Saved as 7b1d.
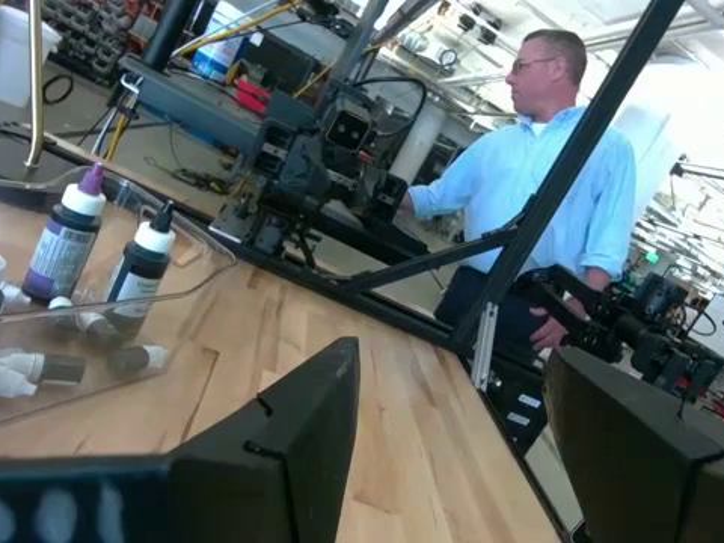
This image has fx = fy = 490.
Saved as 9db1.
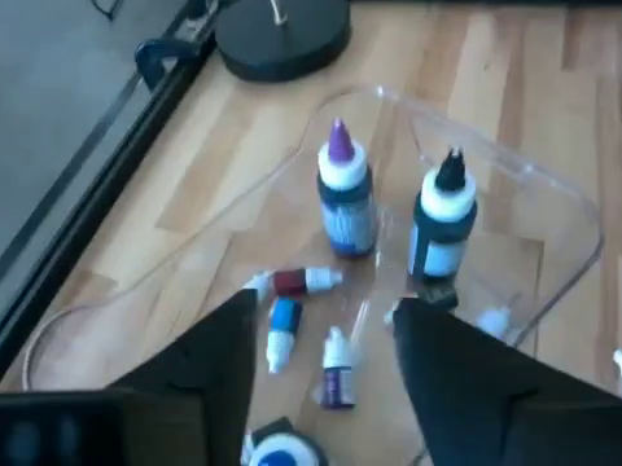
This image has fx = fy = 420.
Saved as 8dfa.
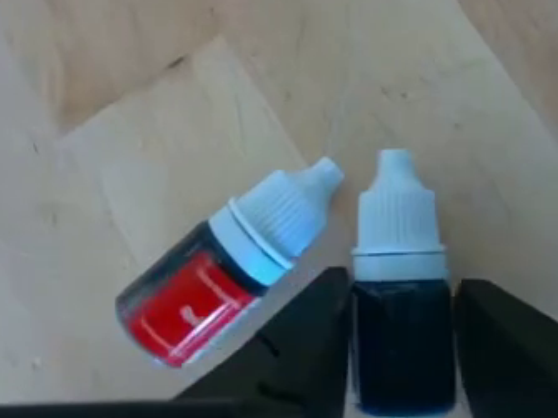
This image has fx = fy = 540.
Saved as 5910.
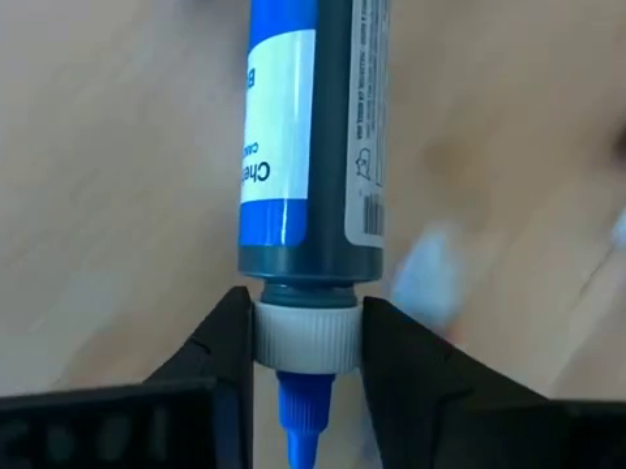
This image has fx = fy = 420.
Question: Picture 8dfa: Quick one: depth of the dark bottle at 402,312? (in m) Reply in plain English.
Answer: Its depth is about 0.09m.

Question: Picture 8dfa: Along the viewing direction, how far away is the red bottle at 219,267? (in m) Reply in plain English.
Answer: Roughly 0.10m from the viewpoint.

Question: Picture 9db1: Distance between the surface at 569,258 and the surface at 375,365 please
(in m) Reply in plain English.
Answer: Roughly 0.15m in a straight line.

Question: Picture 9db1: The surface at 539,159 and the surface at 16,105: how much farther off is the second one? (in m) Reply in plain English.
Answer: Around 1.73m, I think.

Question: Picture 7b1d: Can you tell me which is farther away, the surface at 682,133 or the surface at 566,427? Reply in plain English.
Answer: The surface at 682,133.

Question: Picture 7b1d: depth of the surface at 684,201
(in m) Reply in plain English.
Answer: About 3.53m from the camera.

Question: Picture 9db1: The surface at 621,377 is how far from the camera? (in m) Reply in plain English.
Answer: I'd estimate 0.25m.

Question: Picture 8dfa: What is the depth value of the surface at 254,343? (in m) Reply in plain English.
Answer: Its depth is about 0.07m.

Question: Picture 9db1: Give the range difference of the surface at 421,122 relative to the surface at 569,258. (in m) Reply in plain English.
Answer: The gap is 0.09m.

